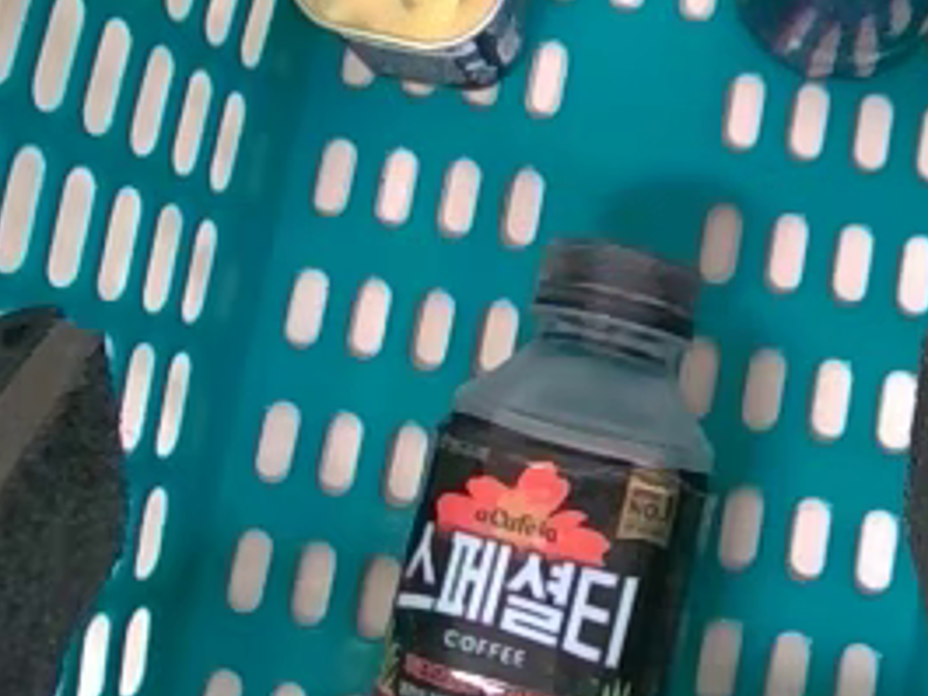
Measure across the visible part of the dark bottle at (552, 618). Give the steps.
Real span ~ 6.1 cm
Endpoints: (402, 583), (671, 647)
Span in the image = sqrt((671 - 402)**2 + (647 - 583)**2) = 277 px
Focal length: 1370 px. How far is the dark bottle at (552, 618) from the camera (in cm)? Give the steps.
Distance = focal length * real span / span in the image = 1370 * 6.1 / 277 = 30.2 cm
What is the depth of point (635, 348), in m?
0.322
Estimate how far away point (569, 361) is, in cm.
31.9
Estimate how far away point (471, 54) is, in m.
0.352
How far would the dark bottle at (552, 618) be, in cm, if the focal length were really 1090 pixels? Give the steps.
Distance = focal length * real span / span in the image = 1090 * 6.1 / 277 = 24.0 cm
